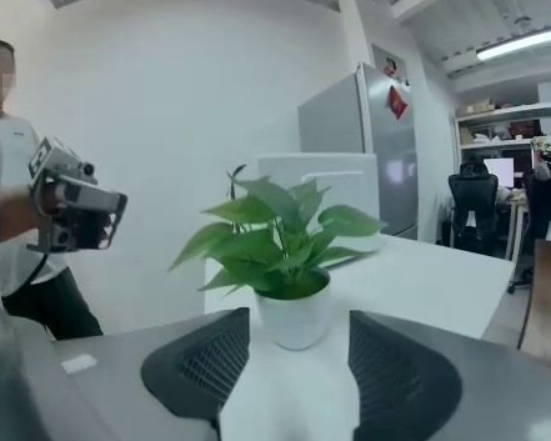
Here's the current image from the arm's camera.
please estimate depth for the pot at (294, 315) 18.9 centimetres
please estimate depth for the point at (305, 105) 108.0 centimetres
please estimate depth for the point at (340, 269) 40.1 centimetres
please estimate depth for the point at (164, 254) 106.2 centimetres
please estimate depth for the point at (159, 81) 94.0 centimetres
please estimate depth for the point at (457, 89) 192.5 centimetres
